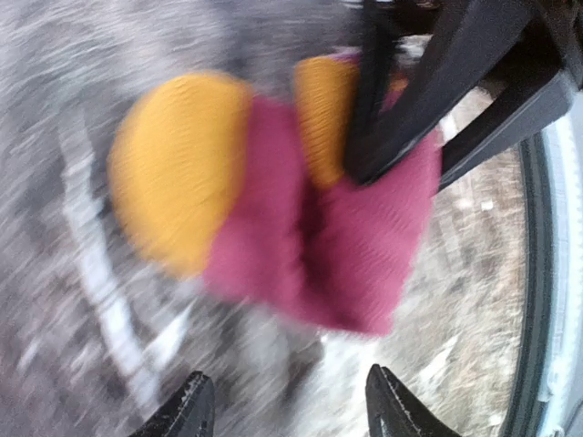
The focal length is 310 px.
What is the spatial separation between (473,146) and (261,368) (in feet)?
0.344

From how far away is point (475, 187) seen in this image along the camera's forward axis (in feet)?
0.482

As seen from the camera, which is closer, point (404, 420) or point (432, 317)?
point (404, 420)

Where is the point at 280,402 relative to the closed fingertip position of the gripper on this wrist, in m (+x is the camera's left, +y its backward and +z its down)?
(0.004, -0.014, 0.016)

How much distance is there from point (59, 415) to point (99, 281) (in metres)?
0.058

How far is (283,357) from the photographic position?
108 millimetres

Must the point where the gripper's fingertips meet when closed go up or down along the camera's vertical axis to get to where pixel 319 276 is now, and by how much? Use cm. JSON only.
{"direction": "up", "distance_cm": 3.8}

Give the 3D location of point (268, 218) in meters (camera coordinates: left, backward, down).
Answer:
(0.005, -0.098, 0.000)

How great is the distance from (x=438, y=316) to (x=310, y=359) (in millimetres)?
67

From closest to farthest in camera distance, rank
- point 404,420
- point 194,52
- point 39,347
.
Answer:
point 404,420 → point 39,347 → point 194,52

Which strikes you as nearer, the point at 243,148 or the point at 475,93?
the point at 243,148

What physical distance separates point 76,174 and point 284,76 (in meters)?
0.087

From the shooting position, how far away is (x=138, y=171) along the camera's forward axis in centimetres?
6.7

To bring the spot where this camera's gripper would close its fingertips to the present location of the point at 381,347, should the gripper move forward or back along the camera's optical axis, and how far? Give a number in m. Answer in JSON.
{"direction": "forward", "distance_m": 0.029}

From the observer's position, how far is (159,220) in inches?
2.82

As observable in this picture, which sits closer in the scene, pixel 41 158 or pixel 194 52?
pixel 41 158

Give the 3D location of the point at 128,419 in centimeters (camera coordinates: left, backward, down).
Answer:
(5.7, -8.8, 7.3)

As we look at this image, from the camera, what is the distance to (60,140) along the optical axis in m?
0.090

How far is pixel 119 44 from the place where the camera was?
0.098 metres

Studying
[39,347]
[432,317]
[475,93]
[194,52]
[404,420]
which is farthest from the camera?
[475,93]

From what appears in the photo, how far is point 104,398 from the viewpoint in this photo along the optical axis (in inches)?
3.41

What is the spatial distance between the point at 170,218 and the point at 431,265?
0.114m

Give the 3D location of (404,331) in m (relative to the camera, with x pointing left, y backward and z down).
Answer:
(-0.053, -0.125, 0.049)

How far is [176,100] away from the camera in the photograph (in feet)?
0.253

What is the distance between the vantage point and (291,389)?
0.355 feet

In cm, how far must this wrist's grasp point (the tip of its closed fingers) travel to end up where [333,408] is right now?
3.6

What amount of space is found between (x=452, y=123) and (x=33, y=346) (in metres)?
0.214
